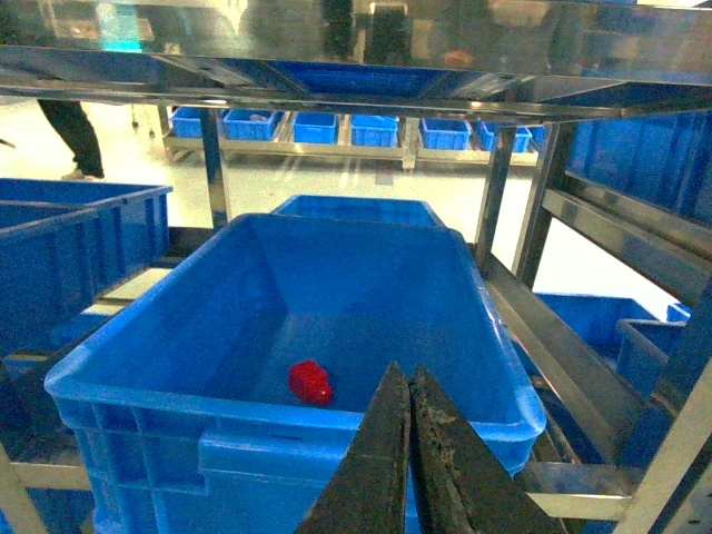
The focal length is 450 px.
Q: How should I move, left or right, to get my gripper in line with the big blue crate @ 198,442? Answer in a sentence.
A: To grasp the big blue crate @ 198,442, the jaws have to slide left.
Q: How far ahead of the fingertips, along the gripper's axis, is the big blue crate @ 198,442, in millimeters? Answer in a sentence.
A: The axial distance from the jaws to the big blue crate @ 198,442 is 107mm.
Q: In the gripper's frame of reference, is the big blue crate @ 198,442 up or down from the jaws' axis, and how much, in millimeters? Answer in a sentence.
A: For the arm to point straight at the big blue crate @ 198,442, its up/down shift in the end effector's frame is 152mm down.
